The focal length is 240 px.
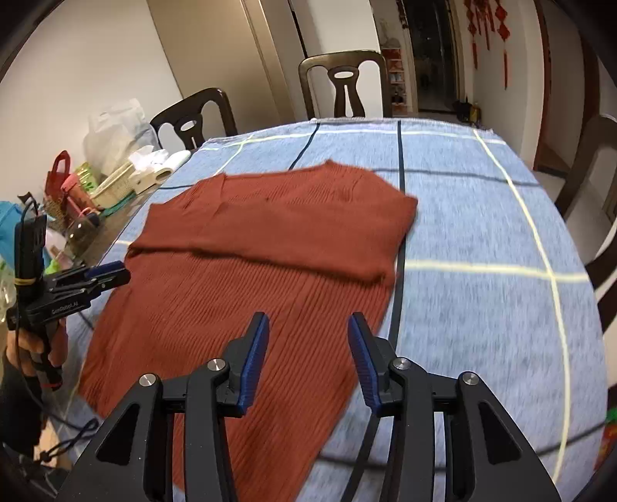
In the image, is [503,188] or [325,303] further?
[503,188]

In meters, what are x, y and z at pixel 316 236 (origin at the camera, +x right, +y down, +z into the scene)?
(0.009, -0.021, 0.221)

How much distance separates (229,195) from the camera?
0.327 metres

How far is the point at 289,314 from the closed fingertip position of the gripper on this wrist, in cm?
4.4

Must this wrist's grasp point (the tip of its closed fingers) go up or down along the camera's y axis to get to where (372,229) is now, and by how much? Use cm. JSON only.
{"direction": "up", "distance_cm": 6.3}

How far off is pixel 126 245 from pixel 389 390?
0.442 meters

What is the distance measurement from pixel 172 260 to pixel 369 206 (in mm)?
237

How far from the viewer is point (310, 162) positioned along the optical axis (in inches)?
13.42

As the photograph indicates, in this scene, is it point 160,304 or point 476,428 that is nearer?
point 476,428

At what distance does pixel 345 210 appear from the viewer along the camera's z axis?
23.7 centimetres

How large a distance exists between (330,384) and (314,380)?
0.035ft

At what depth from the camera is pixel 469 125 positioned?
80.12 inches

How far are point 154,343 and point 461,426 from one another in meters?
0.226

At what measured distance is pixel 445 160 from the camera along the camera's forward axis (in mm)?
280

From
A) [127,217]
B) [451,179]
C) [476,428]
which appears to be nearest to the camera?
[476,428]

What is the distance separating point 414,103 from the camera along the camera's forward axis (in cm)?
243.8

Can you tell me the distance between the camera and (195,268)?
237 millimetres

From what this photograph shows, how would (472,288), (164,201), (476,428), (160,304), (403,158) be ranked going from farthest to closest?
(164,201) → (403,158) → (160,304) → (472,288) → (476,428)

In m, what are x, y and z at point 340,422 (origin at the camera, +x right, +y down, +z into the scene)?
(0.021, 0.101, 0.121)

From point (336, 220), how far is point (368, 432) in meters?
0.186

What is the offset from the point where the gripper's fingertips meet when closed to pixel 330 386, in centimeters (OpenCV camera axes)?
(1.4, 4.4, 0.5)

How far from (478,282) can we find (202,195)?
38.5 cm

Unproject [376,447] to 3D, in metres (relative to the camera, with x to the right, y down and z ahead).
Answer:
(0.042, 0.113, 0.105)

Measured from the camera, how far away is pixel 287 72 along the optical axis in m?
0.845

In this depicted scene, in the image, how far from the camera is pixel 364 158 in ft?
1.044

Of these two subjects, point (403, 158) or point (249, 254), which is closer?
point (249, 254)

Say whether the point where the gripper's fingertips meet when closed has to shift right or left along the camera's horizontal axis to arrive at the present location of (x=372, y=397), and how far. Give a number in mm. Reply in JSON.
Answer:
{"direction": "right", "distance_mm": 21}
